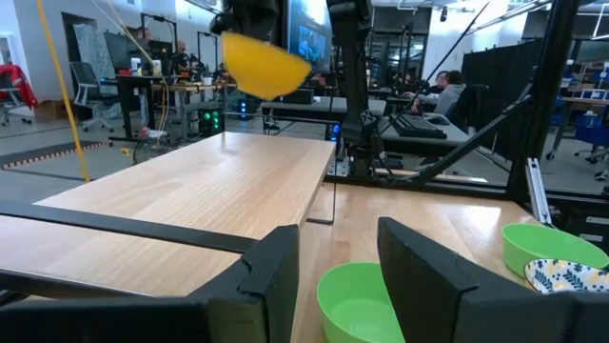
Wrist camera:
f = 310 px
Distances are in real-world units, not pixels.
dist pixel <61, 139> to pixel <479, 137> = 515.6 cm
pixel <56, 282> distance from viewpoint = 15.9 cm
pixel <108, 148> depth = 390.0 cm
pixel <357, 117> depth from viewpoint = 70.9 cm
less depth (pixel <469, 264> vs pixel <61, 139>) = pixel <469, 264>
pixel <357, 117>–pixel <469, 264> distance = 66.1 cm
